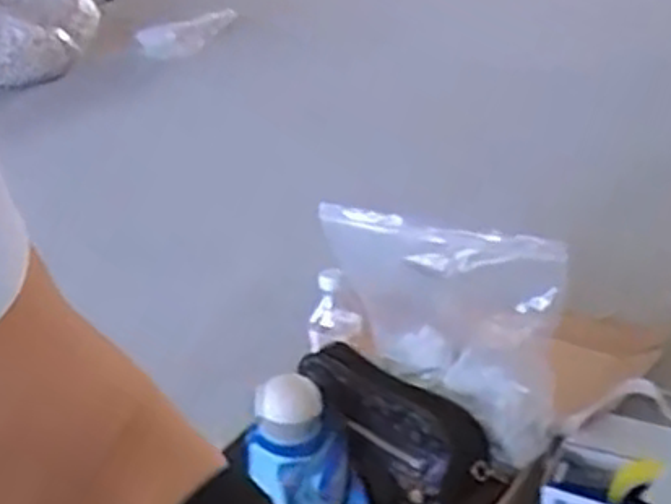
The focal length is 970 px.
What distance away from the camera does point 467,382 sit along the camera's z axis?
1118 millimetres

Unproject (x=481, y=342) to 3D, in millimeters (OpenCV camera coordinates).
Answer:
(158, 98, 1065)

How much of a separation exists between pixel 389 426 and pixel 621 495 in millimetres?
245

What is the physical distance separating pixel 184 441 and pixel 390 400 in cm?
76.4

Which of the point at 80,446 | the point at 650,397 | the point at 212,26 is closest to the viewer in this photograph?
the point at 80,446

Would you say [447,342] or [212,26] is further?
[212,26]

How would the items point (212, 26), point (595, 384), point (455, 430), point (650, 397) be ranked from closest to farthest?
point (455, 430)
point (650, 397)
point (595, 384)
point (212, 26)

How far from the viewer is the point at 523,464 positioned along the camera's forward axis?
1088 mm

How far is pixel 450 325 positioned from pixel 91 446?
0.817 metres

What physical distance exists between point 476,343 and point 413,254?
122mm

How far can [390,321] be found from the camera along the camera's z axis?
3.748 ft

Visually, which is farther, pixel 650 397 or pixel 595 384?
pixel 595 384

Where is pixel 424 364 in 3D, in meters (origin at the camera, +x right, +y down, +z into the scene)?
(0.105, 0.133, 1.156)

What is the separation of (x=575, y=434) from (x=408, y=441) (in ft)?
0.730

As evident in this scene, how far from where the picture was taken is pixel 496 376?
3.537ft

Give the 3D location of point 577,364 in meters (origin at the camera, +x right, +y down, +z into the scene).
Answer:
(0.337, 0.157, 1.372)

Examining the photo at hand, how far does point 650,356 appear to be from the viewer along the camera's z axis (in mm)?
1272

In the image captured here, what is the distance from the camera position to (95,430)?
0.300 metres

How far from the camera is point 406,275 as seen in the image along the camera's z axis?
1078 millimetres

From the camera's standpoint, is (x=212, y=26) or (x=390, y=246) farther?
(x=212, y=26)

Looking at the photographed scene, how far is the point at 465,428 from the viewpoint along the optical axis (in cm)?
103.0

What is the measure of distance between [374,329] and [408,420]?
0.488 ft

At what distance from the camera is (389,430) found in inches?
41.76
